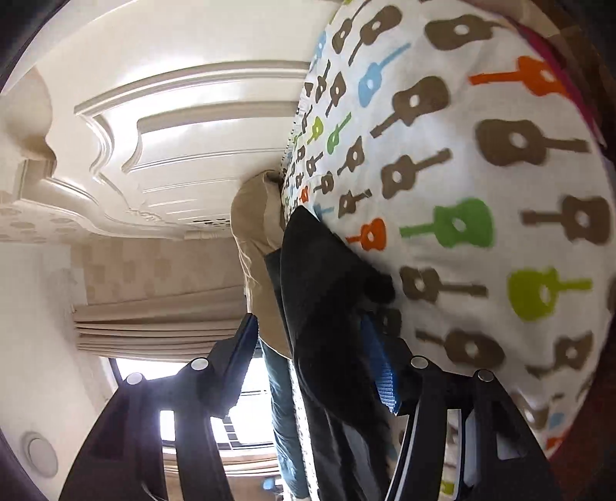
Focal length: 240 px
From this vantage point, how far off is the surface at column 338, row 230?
20.3 cm.

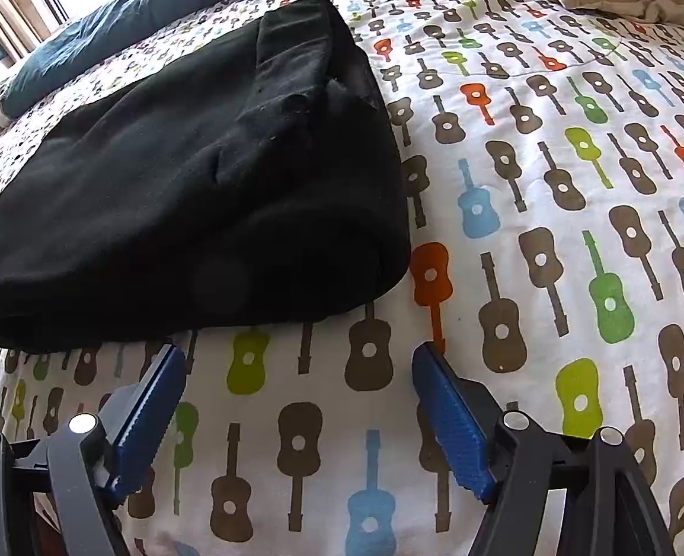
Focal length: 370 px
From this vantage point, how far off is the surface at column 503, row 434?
7.4 cm.

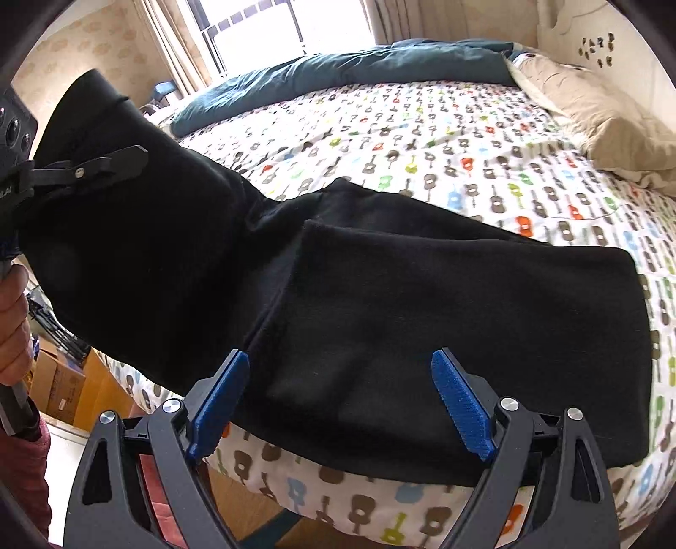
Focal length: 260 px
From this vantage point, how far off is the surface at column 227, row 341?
17.7 cm.

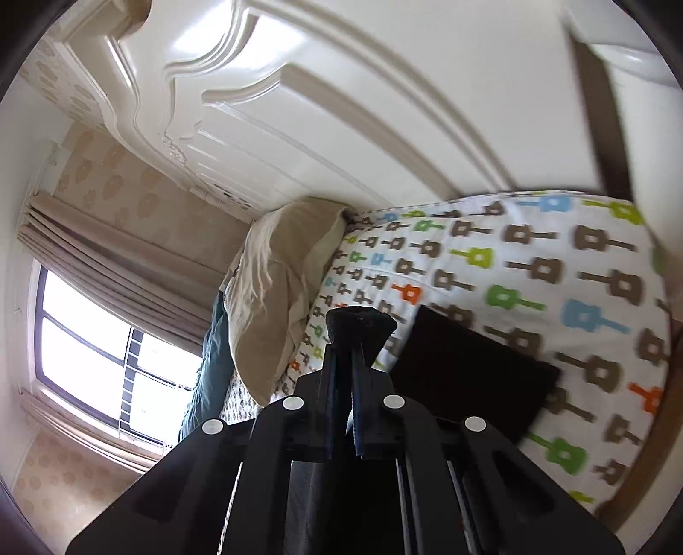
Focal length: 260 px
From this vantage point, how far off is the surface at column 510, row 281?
15.7 cm.

